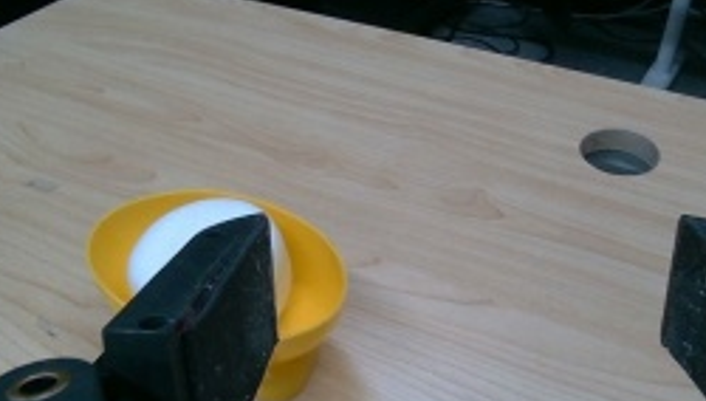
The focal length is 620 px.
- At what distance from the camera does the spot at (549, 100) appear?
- 432 millimeters
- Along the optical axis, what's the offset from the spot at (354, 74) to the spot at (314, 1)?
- 1019 millimeters
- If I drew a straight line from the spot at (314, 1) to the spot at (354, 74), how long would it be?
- 1089 millimeters
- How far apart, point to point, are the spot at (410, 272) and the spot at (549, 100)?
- 190 millimeters
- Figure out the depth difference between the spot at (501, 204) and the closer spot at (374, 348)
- 66 millimeters
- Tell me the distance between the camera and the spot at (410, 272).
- 323 millimeters
